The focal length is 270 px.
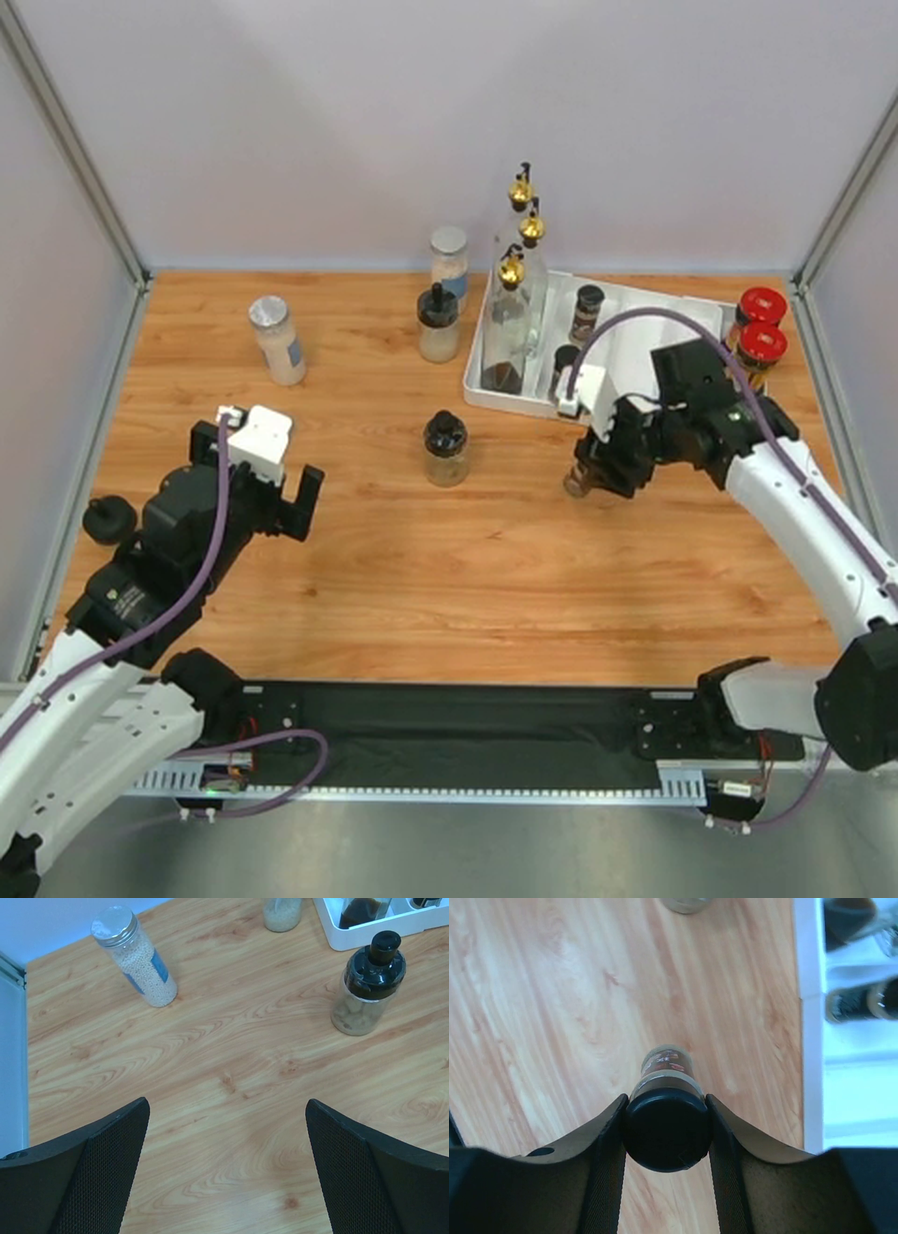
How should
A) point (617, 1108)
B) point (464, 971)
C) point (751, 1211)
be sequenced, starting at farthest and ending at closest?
point (464, 971) → point (617, 1108) → point (751, 1211)

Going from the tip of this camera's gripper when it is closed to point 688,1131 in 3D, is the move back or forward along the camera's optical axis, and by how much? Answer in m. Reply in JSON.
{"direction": "back", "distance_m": 0.037}

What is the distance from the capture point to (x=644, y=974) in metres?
0.288

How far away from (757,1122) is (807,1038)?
0.360 feet

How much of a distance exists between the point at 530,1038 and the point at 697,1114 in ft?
0.781

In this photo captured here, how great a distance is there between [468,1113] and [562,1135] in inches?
3.90

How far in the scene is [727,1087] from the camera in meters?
0.309

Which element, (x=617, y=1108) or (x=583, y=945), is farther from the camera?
(x=583, y=945)

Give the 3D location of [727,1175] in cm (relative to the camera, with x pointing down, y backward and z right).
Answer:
(3.8, -9.3, 2.0)

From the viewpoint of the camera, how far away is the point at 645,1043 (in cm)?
29.6

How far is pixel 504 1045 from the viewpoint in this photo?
28.1cm

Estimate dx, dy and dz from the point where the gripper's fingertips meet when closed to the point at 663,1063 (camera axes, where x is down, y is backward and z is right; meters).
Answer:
(-0.021, -0.007, -0.003)

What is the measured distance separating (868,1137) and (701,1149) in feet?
1.040

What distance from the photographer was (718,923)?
29.0 cm

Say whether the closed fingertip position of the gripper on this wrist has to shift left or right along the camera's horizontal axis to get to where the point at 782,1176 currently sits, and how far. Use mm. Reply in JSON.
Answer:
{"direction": "right", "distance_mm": 21}

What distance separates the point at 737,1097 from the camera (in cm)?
31.2

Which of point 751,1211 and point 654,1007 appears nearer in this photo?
point 751,1211

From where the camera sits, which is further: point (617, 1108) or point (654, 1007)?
point (654, 1007)

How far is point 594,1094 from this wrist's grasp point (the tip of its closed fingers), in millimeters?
168

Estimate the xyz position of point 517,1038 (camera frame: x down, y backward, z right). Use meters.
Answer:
(-0.027, -0.281, -0.160)

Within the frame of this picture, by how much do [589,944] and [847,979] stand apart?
28.7 cm

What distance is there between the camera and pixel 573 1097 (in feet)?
0.962

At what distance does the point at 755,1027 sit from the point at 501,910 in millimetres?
290

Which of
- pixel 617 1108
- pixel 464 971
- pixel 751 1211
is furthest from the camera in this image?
pixel 464 971

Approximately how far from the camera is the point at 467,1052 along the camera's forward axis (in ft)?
0.910

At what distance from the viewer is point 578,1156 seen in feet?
0.224

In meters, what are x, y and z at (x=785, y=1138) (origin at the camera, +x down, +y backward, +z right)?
(0.088, -0.323, 0.137)
